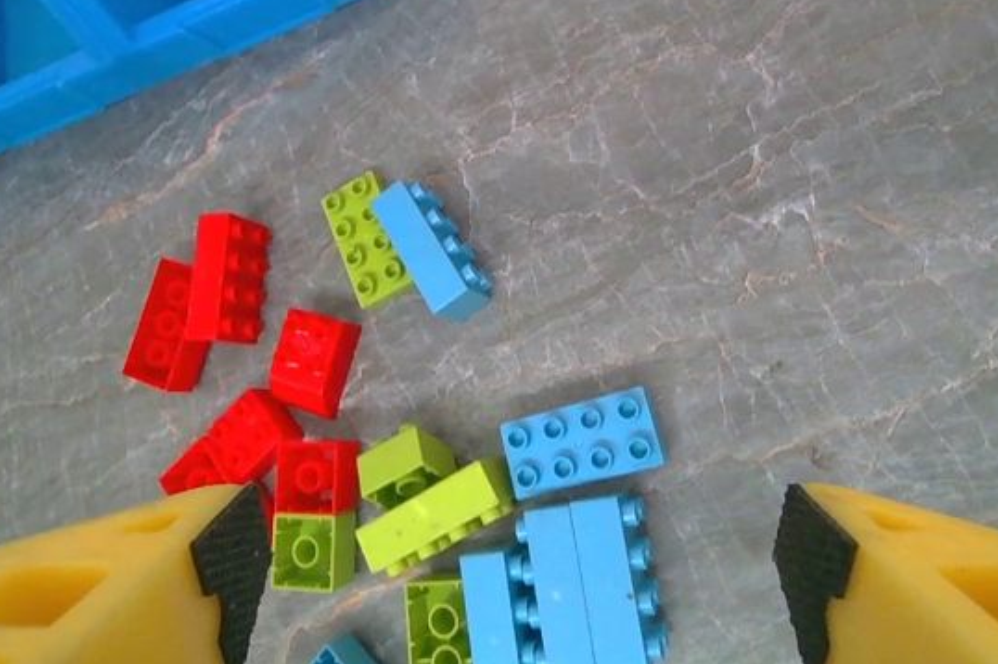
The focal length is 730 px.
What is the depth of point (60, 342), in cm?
41.8
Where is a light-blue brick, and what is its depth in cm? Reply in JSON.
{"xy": [455, 288], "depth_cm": 31.6}
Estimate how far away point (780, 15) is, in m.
0.330
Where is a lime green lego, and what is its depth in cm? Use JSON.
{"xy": [375, 269], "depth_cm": 35.4}
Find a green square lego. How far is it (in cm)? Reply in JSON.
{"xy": [314, 561], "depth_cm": 31.9}
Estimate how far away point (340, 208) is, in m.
0.365
